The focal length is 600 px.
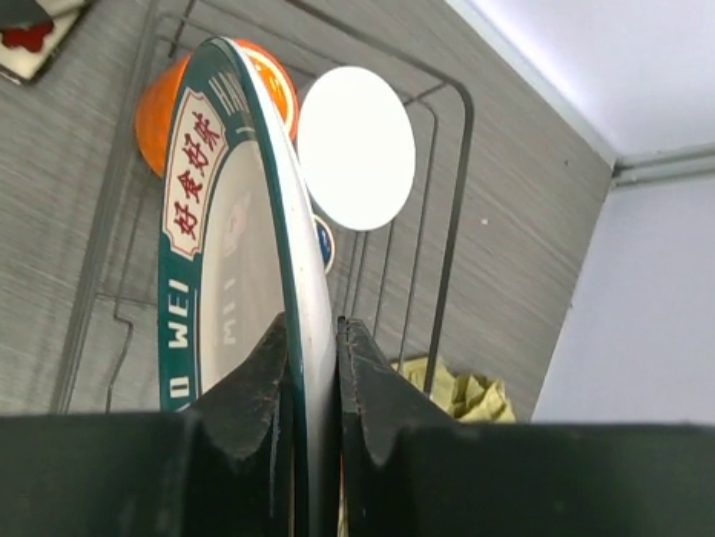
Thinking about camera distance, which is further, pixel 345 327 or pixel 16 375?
pixel 16 375

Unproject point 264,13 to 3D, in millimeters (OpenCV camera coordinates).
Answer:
(-77, -213, 491)

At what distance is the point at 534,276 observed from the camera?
666 mm

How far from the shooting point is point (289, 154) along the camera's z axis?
0.121 m

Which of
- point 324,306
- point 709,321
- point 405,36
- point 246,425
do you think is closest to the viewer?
point 246,425

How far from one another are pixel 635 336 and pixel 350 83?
0.441 m

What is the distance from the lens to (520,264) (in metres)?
0.654

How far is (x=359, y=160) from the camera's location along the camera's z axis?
43.5cm

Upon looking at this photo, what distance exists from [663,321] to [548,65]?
30.8cm

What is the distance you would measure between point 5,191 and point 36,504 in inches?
16.53

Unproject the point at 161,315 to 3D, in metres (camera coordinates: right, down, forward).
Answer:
(-0.087, 0.021, 0.263)

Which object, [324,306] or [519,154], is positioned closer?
[324,306]

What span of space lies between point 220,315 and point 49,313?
22.8 cm

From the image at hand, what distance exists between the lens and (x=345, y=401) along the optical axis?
0.087 metres

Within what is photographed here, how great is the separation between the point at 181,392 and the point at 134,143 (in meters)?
0.244

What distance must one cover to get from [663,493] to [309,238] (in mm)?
87

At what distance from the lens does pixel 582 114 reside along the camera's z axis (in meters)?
0.728

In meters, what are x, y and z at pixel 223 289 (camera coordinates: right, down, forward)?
(-0.051, 0.008, 0.228)

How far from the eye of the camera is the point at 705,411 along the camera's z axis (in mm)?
572

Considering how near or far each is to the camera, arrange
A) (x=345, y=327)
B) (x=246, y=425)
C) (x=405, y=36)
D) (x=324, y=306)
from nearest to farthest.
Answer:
1. (x=246, y=425)
2. (x=324, y=306)
3. (x=345, y=327)
4. (x=405, y=36)

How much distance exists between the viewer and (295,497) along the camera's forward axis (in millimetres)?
99

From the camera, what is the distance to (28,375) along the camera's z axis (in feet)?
1.284

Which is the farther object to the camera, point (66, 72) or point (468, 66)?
point (468, 66)
